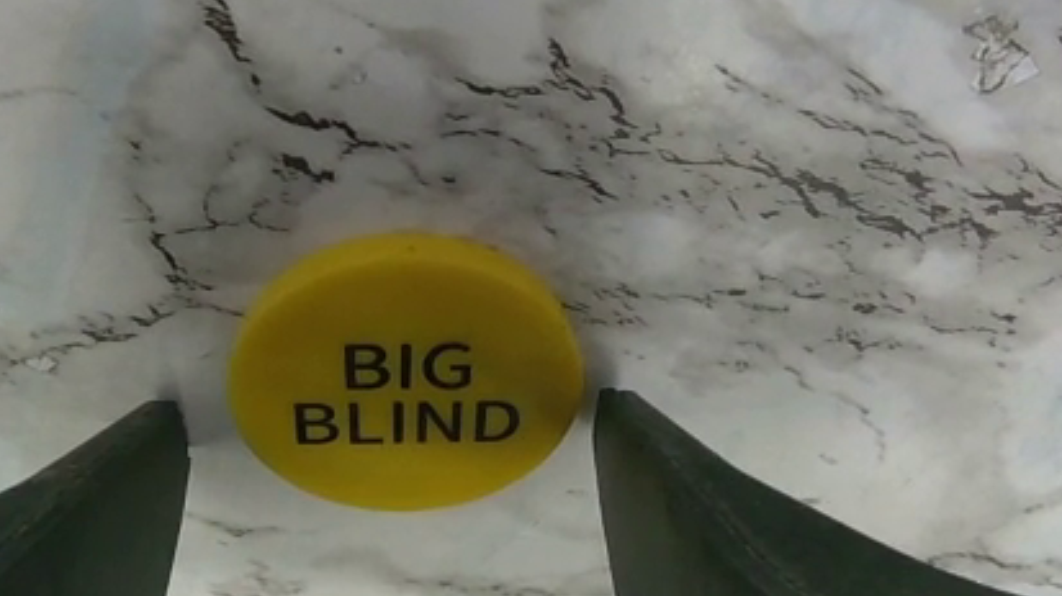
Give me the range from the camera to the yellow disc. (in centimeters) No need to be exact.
14
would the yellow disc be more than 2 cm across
Yes.
